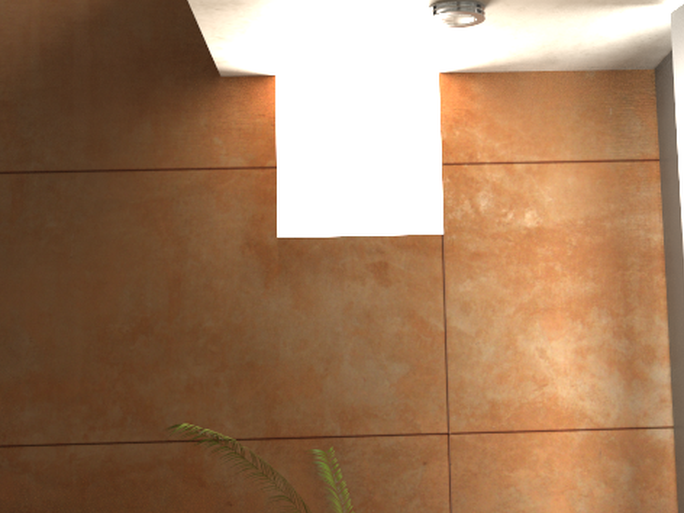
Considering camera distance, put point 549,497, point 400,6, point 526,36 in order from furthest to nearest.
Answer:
point 549,497, point 526,36, point 400,6

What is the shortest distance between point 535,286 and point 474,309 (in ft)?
0.78

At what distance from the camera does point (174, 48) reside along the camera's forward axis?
474cm

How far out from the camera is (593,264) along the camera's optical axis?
4.63 m

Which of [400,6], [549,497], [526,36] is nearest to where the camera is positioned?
[400,6]

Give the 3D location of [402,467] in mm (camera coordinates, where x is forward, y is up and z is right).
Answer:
(4564, -745, 214)

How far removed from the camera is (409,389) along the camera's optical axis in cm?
459

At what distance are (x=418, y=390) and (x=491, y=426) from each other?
0.96ft

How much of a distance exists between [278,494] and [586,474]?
42.9 inches

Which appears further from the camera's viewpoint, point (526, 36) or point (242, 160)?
point (242, 160)

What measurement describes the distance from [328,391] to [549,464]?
0.83m

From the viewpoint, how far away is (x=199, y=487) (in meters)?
4.57

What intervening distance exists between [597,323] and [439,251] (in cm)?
63

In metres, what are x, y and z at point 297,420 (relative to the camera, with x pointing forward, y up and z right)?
(4.59, -0.58, -0.15)

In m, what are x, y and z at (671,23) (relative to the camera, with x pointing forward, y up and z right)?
(3.88, 0.71, 1.01)

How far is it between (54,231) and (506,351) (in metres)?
1.68

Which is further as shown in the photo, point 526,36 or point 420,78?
point 420,78

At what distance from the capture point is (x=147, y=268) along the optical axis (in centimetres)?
465

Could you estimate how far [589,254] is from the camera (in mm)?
4633

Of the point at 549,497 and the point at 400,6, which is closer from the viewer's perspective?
the point at 400,6

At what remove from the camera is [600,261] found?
4.63 meters

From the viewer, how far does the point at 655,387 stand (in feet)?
15.0

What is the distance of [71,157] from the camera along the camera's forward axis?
185 inches
